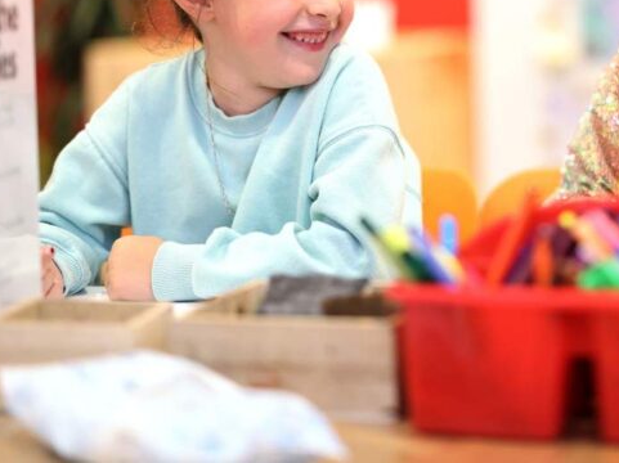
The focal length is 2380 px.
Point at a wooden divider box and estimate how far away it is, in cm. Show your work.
Position in the image: (296, 354)
Edges: (173, 320), (397, 382)
Size in pixels = √((397 - 173)² + (382 - 320)²) = 232 px
Actual size ≈ 14.1 cm
Depth = focal length · actual size / size in pixels = 2380 · 14.1 / 232 = 144.6 cm
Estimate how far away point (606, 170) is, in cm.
200.9
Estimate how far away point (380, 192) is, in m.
1.798
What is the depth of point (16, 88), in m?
1.535
